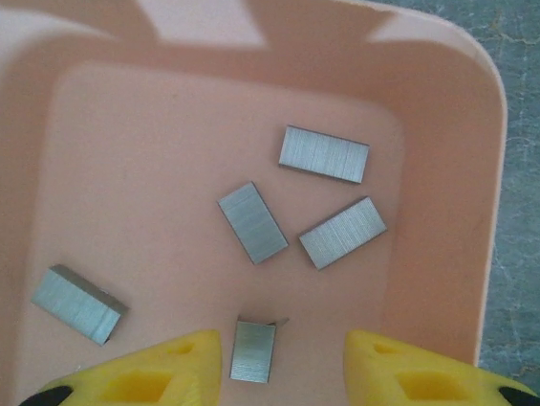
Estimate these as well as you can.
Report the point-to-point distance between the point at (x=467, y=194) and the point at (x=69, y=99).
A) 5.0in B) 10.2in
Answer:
A) 5.0in
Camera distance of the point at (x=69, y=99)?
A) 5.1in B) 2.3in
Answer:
A) 5.1in
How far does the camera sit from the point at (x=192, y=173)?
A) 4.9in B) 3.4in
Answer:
A) 4.9in
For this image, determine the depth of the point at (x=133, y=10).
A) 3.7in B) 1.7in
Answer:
A) 3.7in
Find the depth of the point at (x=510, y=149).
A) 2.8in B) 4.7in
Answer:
B) 4.7in
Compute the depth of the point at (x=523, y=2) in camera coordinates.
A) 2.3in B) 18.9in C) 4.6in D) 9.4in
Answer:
C) 4.6in
